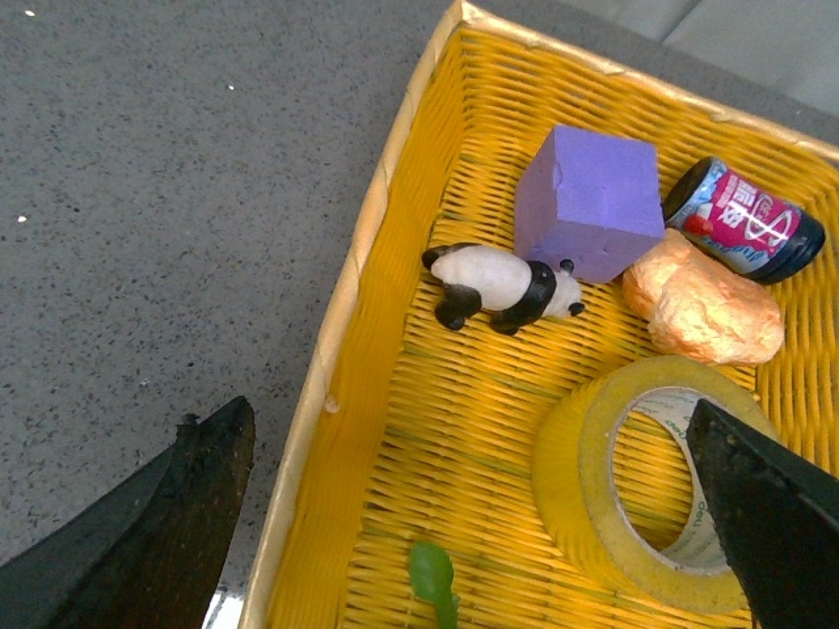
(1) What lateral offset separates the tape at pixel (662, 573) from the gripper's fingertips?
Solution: About 0.091 m to the right, I think.
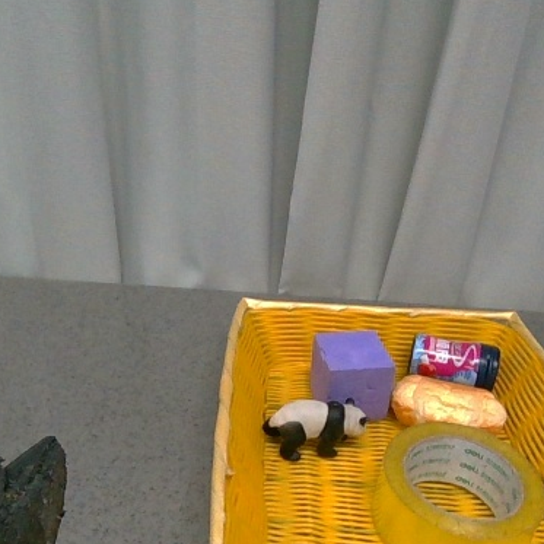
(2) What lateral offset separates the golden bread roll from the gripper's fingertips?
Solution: About 0.136 m to the right, I think.
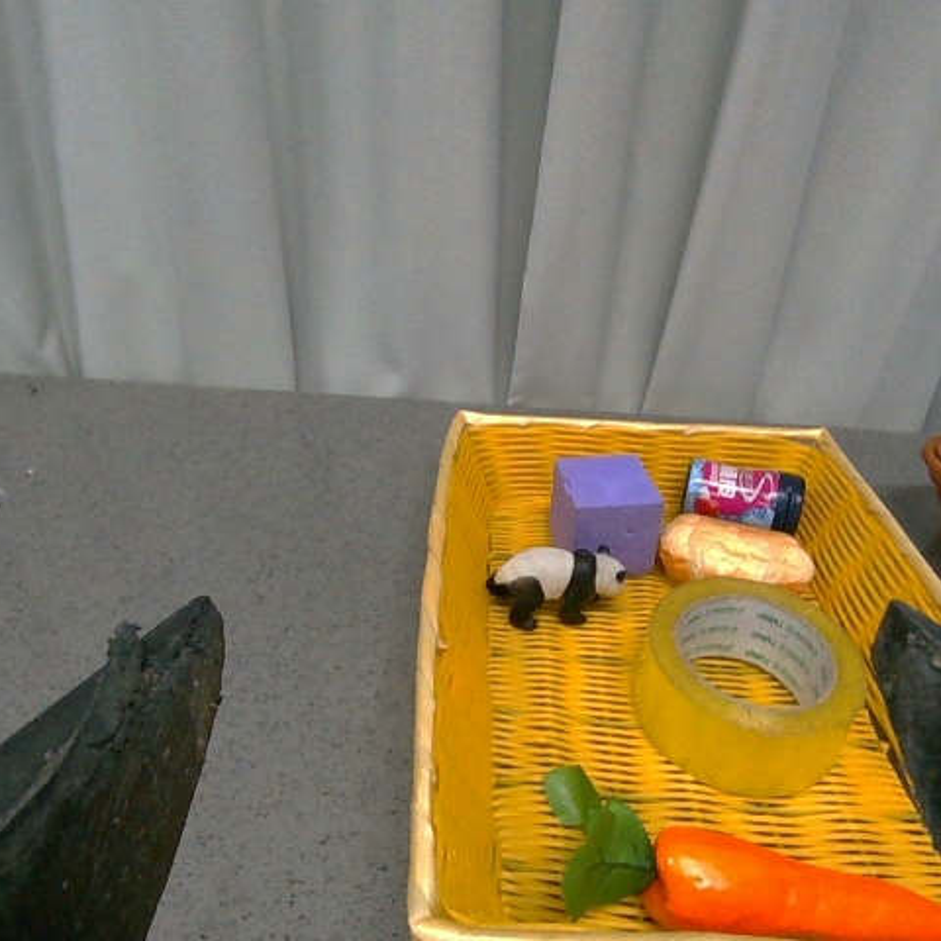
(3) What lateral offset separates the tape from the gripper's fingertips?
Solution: About 0.127 m to the right, I think.
